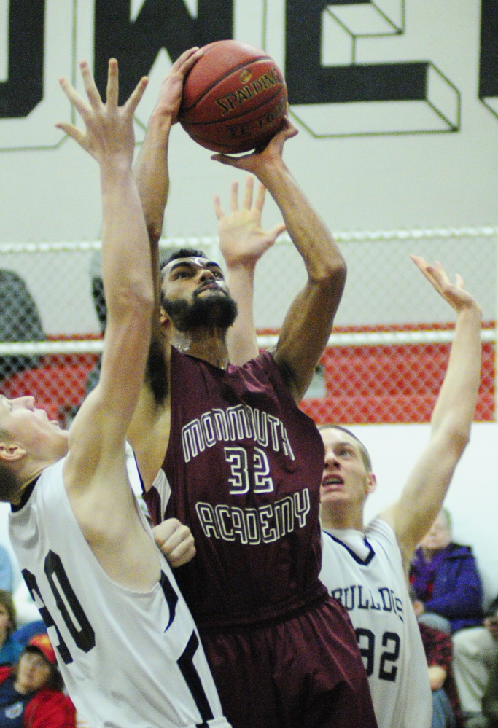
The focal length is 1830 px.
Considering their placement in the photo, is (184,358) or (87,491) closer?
(87,491)

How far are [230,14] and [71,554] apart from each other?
1550 cm

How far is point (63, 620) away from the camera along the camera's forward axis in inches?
191

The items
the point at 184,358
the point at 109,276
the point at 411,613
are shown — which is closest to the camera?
the point at 109,276

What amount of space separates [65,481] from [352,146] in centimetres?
1436

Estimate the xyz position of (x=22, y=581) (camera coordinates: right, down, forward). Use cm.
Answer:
(-138, 133, 1110)

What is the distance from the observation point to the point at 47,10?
66.6ft

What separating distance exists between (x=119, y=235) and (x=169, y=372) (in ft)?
3.06

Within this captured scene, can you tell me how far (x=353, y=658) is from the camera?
17.3 ft

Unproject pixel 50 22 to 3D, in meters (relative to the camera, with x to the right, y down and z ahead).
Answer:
(-2.19, -3.78, 20.20)

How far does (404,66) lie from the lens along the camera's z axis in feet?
61.9

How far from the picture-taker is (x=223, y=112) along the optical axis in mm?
5516

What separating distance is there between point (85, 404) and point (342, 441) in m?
3.09

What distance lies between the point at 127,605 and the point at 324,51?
50.0ft

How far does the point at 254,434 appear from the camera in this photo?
17.5 feet

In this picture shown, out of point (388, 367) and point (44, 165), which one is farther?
point (44, 165)

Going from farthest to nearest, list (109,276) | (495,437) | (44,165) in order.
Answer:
(44,165), (495,437), (109,276)

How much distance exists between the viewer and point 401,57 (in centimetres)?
1894

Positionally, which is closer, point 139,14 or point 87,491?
point 87,491

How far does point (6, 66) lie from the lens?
20.3 metres

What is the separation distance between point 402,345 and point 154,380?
32.5 feet

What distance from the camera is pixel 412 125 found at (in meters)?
18.6

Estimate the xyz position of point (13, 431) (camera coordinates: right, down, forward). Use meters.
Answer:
(-0.69, 0.20, 5.35)
